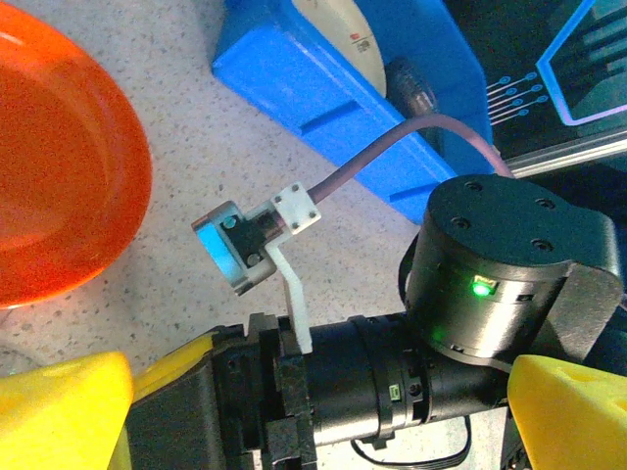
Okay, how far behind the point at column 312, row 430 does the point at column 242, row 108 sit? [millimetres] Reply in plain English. by 174 millimeters
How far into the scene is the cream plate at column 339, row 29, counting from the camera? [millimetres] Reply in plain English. I'd estimate 396 millimeters.
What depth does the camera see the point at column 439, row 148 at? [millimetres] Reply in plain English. It's 529 millimeters away.
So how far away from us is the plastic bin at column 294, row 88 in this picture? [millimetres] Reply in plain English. It's 293 millimeters away.
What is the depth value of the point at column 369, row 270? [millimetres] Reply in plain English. Roughly 411 millimeters.
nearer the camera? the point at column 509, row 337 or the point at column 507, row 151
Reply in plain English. It looks like the point at column 509, row 337 is nearer.
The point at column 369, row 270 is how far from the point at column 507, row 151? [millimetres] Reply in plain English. Roughly 662 millimeters in a straight line.
